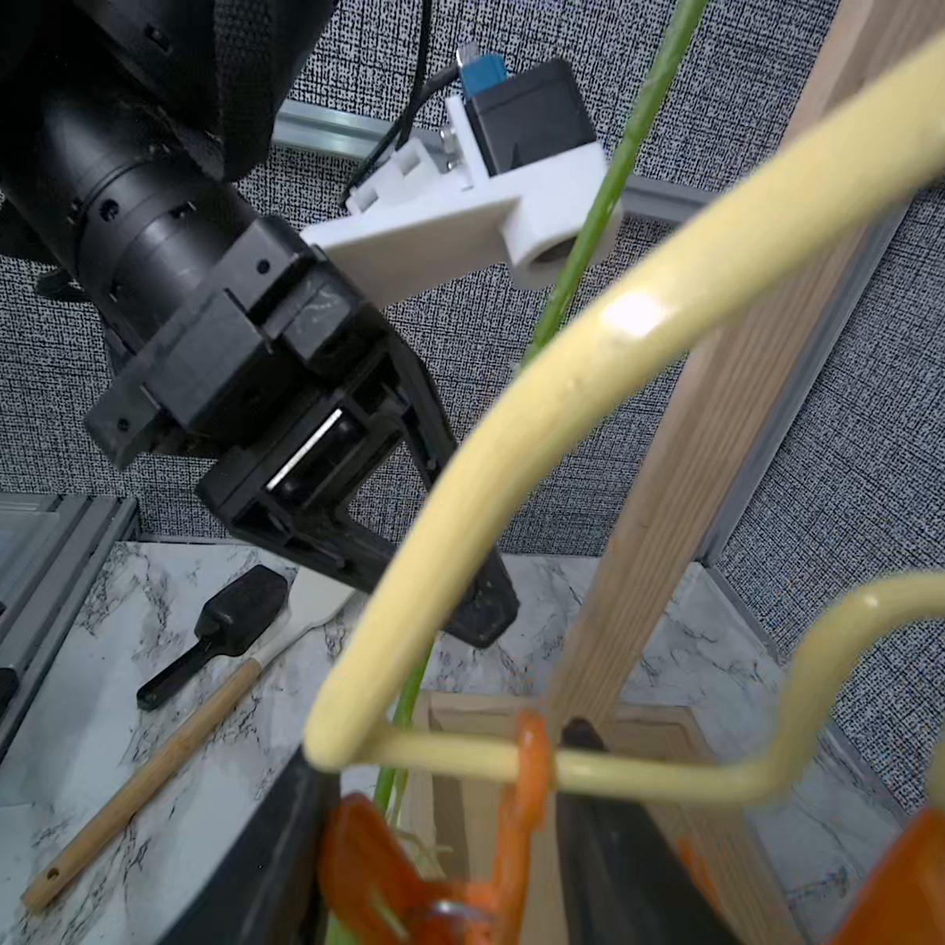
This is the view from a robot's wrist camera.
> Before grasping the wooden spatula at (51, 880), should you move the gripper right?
No.
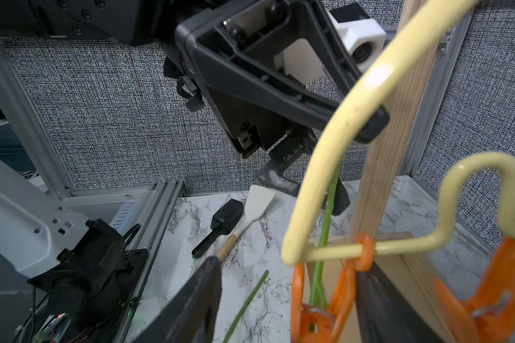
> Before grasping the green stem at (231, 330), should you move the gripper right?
No.
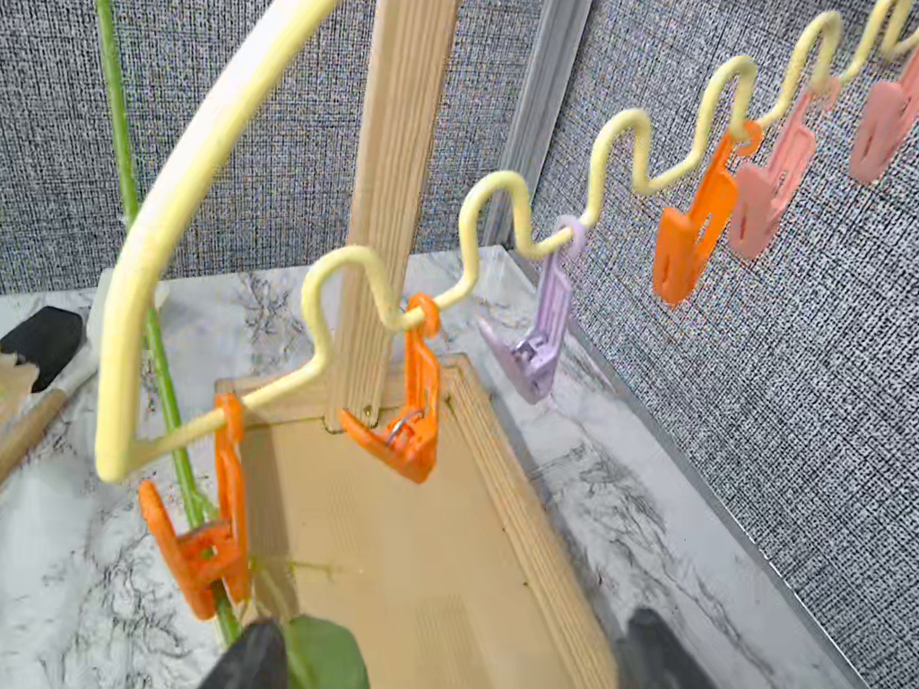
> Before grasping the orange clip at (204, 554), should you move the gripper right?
No.
